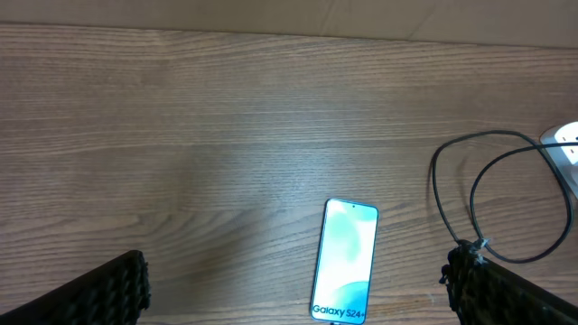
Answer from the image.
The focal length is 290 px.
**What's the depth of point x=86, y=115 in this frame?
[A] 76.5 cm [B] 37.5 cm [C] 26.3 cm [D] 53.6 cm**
[B] 37.5 cm

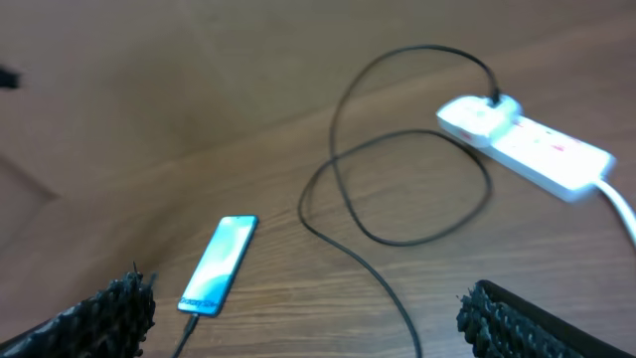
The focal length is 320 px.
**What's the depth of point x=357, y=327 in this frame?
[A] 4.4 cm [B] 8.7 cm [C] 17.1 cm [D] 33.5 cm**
[D] 33.5 cm

